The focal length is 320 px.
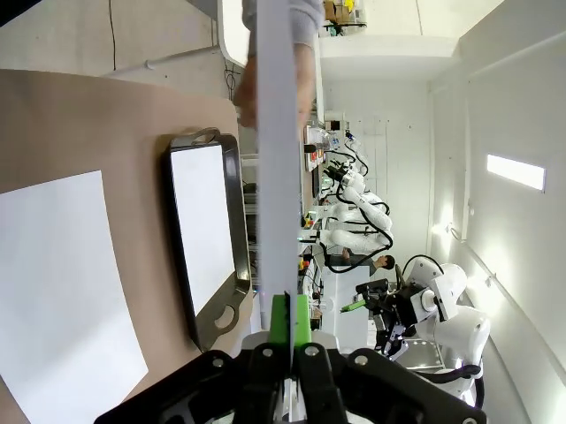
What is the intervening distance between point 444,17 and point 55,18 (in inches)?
147.05

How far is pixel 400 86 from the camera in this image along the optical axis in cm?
380.9

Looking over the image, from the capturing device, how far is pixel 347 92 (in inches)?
156.38

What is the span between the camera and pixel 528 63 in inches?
62.75

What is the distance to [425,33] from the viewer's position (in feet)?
9.785

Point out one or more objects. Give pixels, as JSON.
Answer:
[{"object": "held sheet", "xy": [279, 132]}]

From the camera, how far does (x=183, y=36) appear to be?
83.20 inches

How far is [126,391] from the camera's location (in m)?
0.354

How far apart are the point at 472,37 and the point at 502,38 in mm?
563

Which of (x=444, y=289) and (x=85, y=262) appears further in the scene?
(x=444, y=289)

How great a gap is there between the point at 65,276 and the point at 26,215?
0.270 ft

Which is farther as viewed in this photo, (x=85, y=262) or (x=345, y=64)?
(x=345, y=64)

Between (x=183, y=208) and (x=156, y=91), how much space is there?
0.655ft

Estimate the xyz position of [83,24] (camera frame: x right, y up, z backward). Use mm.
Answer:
(-1009, 973, -1181)

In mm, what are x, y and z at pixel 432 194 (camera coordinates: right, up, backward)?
(2108, 305, -4164)

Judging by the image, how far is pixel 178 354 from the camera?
1.631ft

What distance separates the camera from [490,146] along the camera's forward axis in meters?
2.450

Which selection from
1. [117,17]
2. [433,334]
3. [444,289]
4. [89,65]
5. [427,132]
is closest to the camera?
[444,289]
